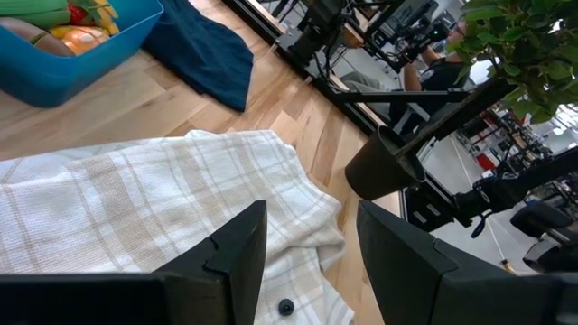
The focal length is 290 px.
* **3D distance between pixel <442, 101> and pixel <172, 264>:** 703 millimeters
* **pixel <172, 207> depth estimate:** 248 millimeters
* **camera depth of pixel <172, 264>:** 61 millimeters
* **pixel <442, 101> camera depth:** 642 millimeters
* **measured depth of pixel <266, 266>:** 293 millimeters
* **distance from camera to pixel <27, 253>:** 170 millimeters
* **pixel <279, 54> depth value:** 684 millimeters
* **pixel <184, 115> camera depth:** 363 millimeters
